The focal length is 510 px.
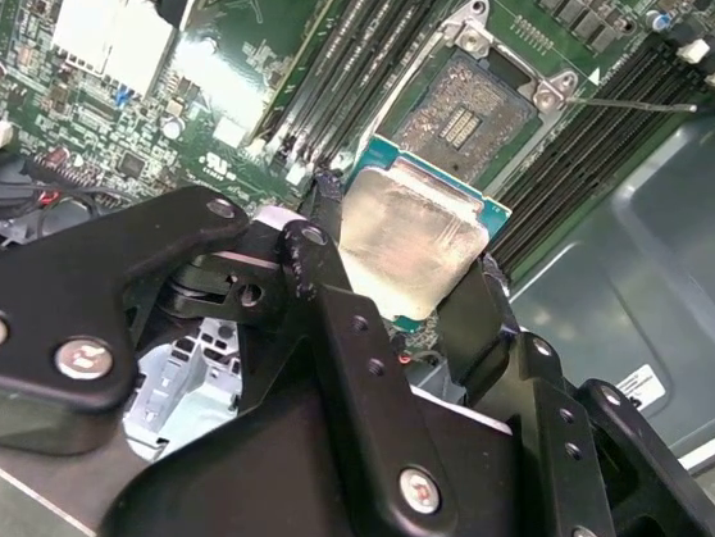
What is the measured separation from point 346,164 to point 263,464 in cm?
21.9

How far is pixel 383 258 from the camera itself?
0.15m

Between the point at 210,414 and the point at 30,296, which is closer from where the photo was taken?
the point at 30,296

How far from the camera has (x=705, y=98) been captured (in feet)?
0.79

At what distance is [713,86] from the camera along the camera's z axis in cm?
22.6

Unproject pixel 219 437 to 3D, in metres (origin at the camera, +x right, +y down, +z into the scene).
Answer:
(-0.018, 0.022, 0.065)

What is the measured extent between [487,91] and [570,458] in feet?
0.65

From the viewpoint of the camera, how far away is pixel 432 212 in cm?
13.8

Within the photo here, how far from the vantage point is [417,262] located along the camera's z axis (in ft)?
0.48

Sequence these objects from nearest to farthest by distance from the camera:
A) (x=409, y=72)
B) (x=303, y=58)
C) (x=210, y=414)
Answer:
(x=303, y=58)
(x=409, y=72)
(x=210, y=414)

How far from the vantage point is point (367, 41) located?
231 mm

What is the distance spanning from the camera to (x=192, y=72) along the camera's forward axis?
0.24 m

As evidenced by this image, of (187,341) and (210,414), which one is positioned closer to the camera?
(210,414)

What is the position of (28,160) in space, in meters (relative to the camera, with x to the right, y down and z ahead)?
(-0.174, -0.057, 0.271)

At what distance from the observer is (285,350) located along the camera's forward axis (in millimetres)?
96

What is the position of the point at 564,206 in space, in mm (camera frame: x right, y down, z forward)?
(113, -34, 276)

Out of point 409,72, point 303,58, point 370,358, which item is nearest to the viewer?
point 370,358

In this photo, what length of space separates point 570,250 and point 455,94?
11.0 cm

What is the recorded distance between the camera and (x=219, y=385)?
9.97 inches

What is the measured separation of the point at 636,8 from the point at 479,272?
16.5cm

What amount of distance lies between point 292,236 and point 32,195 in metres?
0.23

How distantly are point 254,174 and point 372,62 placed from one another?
8.5 centimetres

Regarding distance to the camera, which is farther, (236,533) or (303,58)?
(303,58)
